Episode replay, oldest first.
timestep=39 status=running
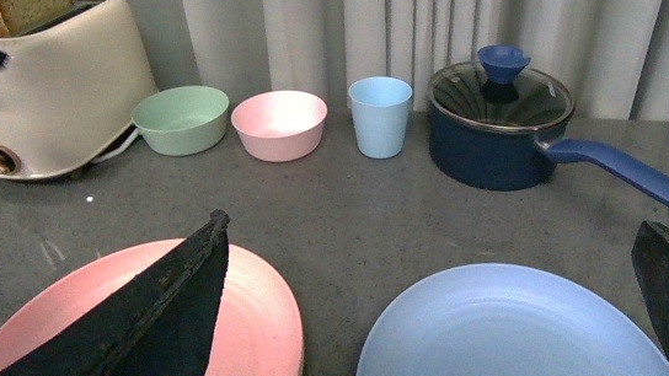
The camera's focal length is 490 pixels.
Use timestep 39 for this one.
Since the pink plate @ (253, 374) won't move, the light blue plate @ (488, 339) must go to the left in the image to meet it.
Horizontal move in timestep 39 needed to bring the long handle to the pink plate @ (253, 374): left.
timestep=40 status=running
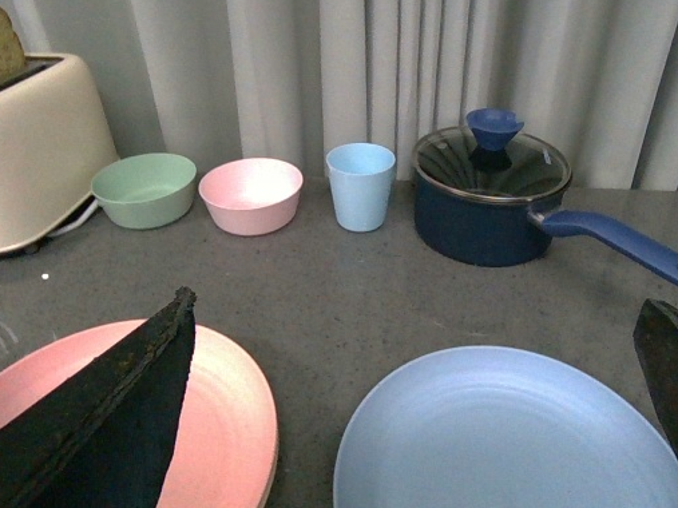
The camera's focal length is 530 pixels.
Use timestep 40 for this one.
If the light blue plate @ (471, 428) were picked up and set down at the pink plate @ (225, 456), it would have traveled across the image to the left.
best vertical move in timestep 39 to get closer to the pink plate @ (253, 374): down
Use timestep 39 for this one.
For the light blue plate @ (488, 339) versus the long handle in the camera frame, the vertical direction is down.
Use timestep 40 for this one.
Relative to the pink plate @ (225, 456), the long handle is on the right in the image.
